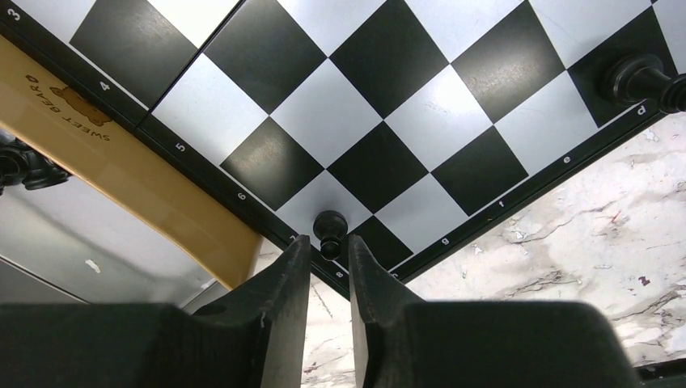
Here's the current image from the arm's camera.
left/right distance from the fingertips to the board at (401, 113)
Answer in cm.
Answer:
2.9 centimeters right
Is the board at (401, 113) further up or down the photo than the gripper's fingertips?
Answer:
up
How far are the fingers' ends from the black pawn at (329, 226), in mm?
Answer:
8 millimeters
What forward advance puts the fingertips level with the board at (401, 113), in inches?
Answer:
1.2 inches
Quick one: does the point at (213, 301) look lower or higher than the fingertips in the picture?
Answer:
lower
